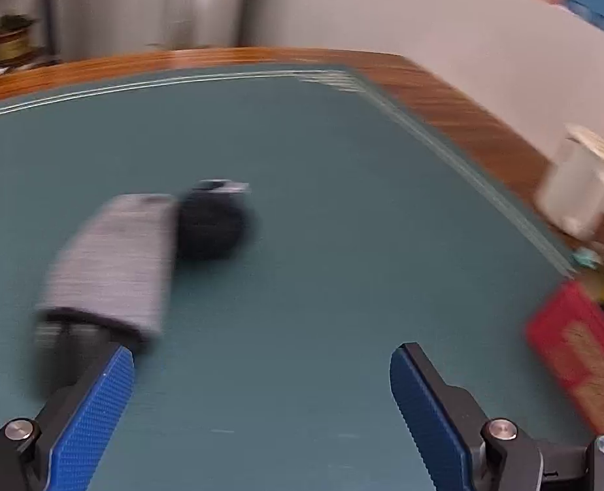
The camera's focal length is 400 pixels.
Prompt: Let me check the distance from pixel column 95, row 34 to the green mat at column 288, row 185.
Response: 48.7 in

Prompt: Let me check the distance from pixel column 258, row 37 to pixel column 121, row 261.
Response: 51.9 in

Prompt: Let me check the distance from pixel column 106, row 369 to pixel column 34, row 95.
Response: 17.6 in

